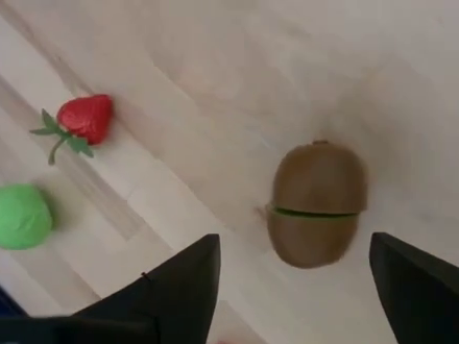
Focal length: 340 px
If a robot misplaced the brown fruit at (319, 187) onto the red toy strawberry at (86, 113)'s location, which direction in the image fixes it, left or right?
right

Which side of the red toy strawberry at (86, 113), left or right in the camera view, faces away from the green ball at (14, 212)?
right

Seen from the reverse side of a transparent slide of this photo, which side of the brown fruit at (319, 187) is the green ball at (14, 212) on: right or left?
right

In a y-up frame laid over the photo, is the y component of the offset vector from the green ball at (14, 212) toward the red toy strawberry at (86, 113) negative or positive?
positive

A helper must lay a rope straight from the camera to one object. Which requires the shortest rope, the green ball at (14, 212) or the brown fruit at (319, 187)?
the brown fruit

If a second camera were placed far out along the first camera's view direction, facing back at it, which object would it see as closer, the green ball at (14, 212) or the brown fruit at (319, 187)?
the green ball

